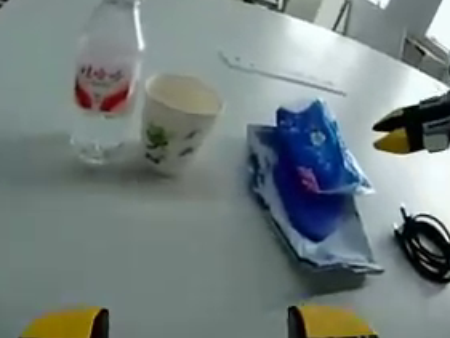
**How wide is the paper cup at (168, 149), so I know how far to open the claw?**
2.3 inches

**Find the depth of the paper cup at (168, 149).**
12.0 inches

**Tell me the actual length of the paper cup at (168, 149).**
3.7 inches

